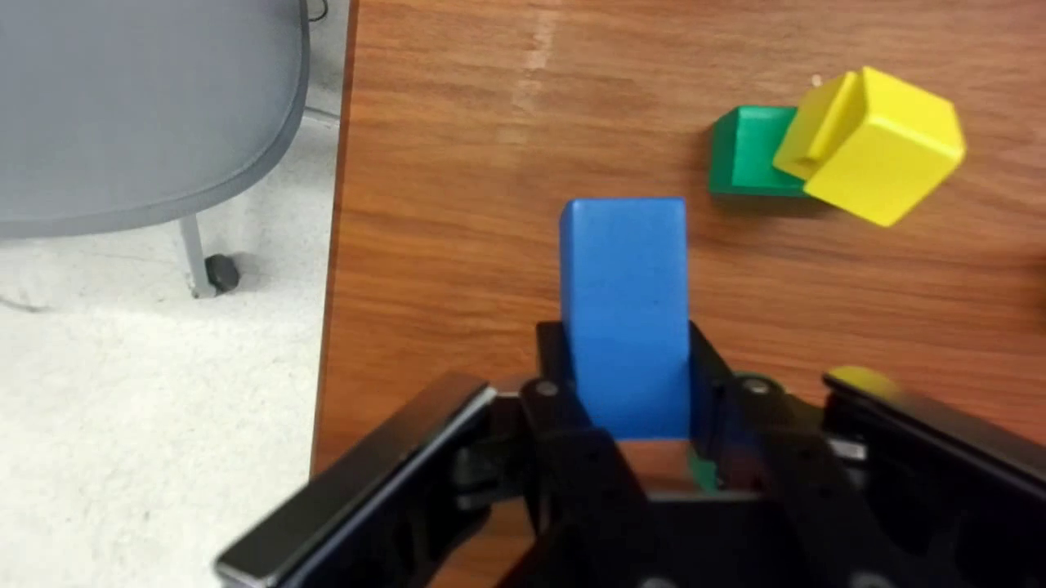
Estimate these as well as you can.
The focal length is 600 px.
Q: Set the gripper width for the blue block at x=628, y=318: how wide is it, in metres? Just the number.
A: 0.032
